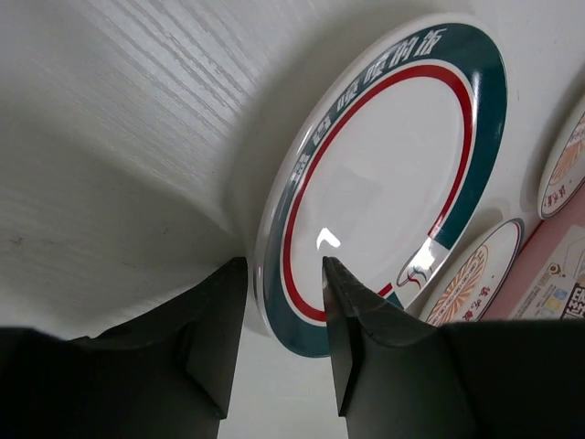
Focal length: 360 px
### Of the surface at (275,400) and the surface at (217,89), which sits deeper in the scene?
the surface at (275,400)

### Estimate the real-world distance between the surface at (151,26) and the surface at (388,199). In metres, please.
about 0.141 m

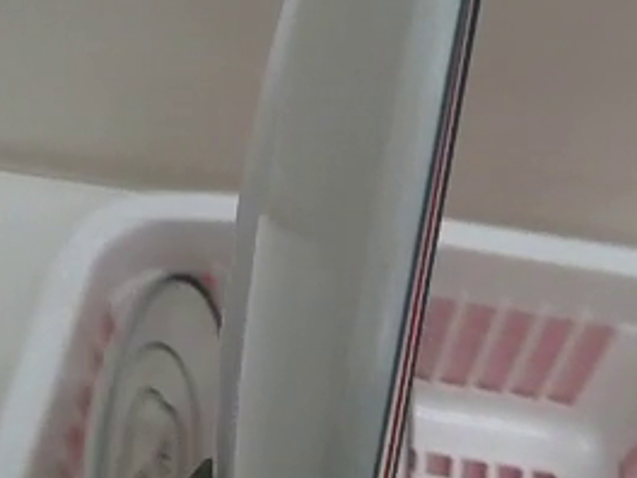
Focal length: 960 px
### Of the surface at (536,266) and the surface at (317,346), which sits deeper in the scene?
the surface at (536,266)

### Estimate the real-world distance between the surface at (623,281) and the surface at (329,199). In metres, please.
about 0.376 m

